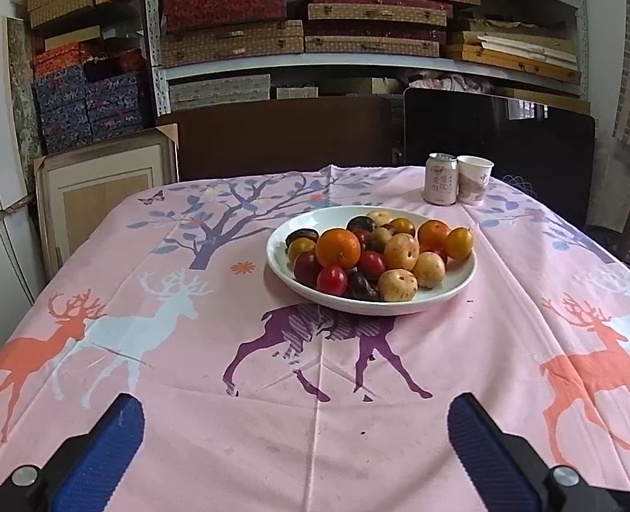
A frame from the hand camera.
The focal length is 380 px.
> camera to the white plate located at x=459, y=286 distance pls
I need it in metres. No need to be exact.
0.37 m
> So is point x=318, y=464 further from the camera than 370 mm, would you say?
no
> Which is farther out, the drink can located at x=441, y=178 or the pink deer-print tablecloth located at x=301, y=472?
the drink can
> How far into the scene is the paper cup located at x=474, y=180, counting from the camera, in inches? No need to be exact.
26 in
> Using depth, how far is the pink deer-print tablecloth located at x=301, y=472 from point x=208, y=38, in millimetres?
1416 mm
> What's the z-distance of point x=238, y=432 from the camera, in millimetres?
254 mm
